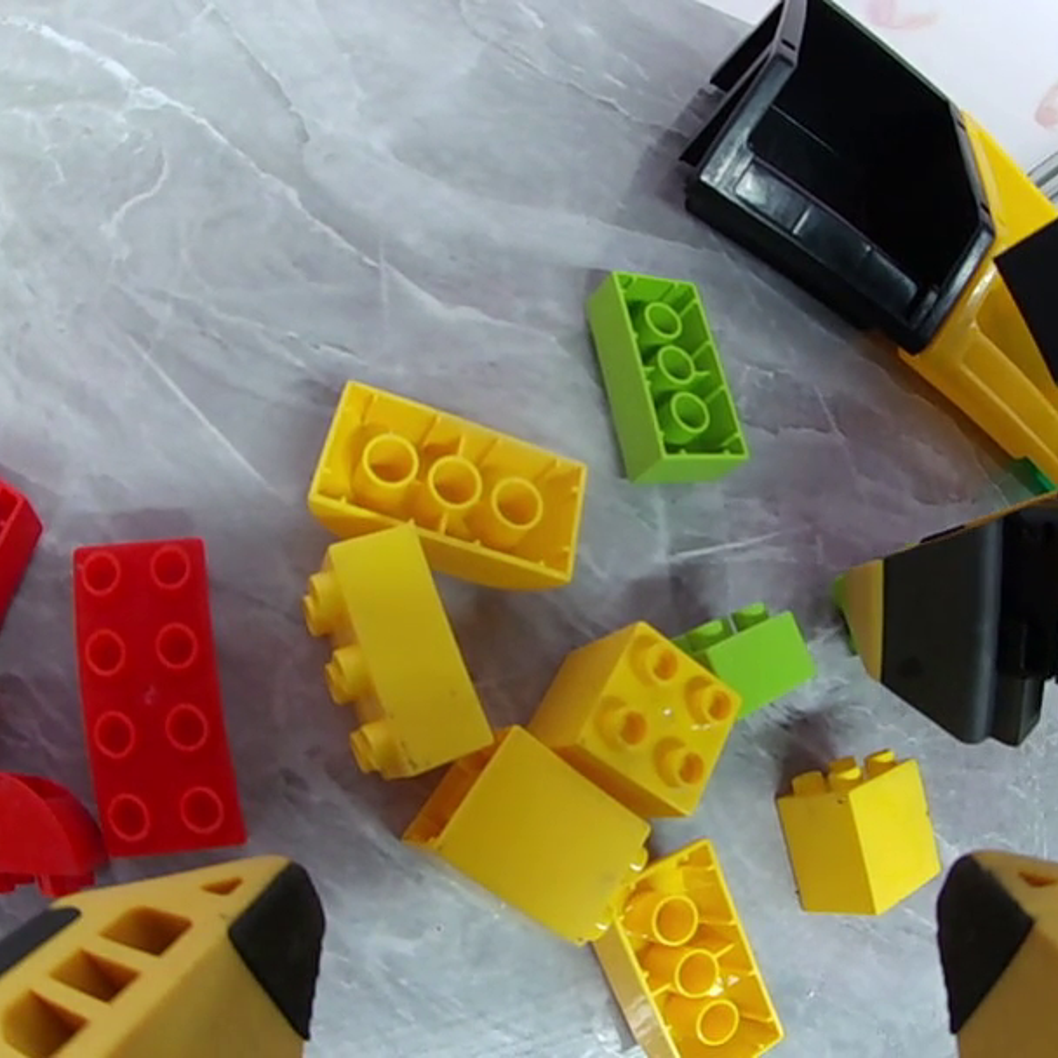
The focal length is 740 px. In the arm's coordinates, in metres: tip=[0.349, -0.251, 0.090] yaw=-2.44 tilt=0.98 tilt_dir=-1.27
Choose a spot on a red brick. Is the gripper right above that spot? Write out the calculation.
Red brick: pixel (133, 688)
Going straight down, the gripper lands at: (514, 879)
Offset right in the picture ≈ -0.080 m
Offset up in the picture ≈ 0.028 m
Picture right, in the arm's axes = (cos(yaw), sin(yaw)) = (cos(-2.44), sin(-2.44)) = (-0.764, -0.645)
Picture up, in the arm's axes = (-sin(yaw), cos(yaw)) = (0.645, -0.764)
Move = offset right × picture right + offset up × picture up = -0.080 × (-0.764, -0.645) + 0.028 × (0.645, -0.764) = (0.079, 0.030) m
Target = tip + move = (0.349, -0.251) + (0.079, 0.030) = (0.428, -0.221) m
Length of the move = √(0.079² + 0.030²) = 0.085 m
Lined up (within 0.02 m)? 0.085 ≥ 0.02, so no
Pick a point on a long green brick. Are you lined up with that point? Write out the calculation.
Long green brick: pixel (667, 376)
Going straight down, the gripper lands at: (514, 879)
Offset right in the picture ≈ 0.044 m
Offset up in the picture ≈ 0.136 m
Picture right, in the arm's axes = (cos(yaw), sin(yaw)) = (cos(-2.44), sin(-2.44)) = (-0.764, -0.645)
Picture up, in the arm's axes = (-sin(yaw), cos(yaw)) = (0.645, -0.764)
Move = offset right × picture right + offset up × picture up = 0.044 × (-0.764, -0.645) + 0.136 × (0.645, -0.764) = (0.054, -0.132) m
Target = tip + move = (0.349, -0.251) + (0.054, -0.132) = (0.403, -0.383) m
Length of the move = √(0.054² + (-0.132)²) = 0.143 m
Lined up (within 0.02 m)? 0.143 ≥ 0.02, so no
